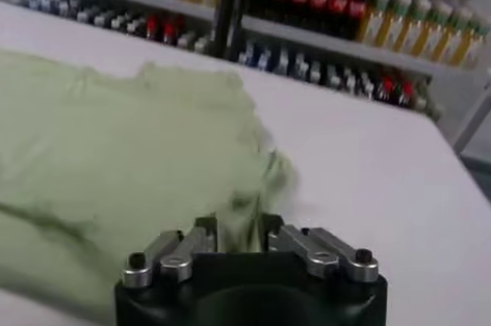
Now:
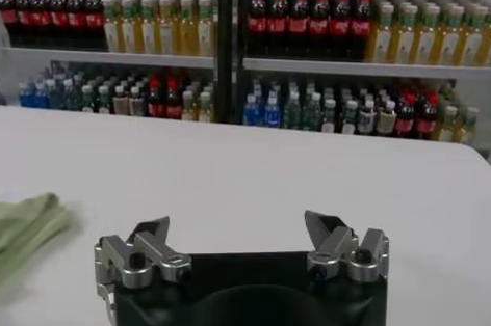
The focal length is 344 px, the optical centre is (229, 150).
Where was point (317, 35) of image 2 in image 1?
[316, 8]
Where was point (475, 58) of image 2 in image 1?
[452, 58]
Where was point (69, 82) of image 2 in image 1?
[64, 6]
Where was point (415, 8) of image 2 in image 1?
[409, 1]
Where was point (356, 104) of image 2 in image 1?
[338, 81]
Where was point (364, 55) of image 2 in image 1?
[355, 35]
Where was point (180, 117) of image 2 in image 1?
hidden
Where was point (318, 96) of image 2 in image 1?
[306, 67]
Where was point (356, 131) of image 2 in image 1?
hidden
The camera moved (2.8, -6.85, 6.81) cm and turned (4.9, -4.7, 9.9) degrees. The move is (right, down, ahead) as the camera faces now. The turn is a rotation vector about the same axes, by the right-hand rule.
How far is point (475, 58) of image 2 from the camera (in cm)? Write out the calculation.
Match in image 1: (452, 58)
Lens distortion: small
Without the rotation = (452, 58) rotated by (-4.9, 4.7, -9.9) degrees = (470, 44)
Parallax in y = 44 − 58 = -14 px
Pixels from centre = 44 − 150 = -106 px
Depth = (focal length × move down − pixels from centre × move ahead) ÷ parallax = (344 × (-6.85) − (-106) × 6.81) ÷ (-14) = (-2356.4 − (-721.86)) ÷ (-14) = -1634.54 ÷ (-14) = 116.8 cm
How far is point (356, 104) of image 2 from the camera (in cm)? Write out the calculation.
Match in image 1: (338, 81)
Lens distortion: small
Without the rotation = (338, 81) rotated by (-4.9, 4.7, -9.9) degrees = (356, 89)
Parallax in y = 89 − 104 = -15 px
Pixels from centre = 89 − 150 = -61 px
Depth = (focal length × move down − pixels from centre × move ahead) ÷ parallax = (344 × (-6.85) − (-61) × 6.81) ÷ (-15) = (-2356.4 − (-415.41)) ÷ (-15) = -1940.99 ÷ (-15) = 129.4 cm
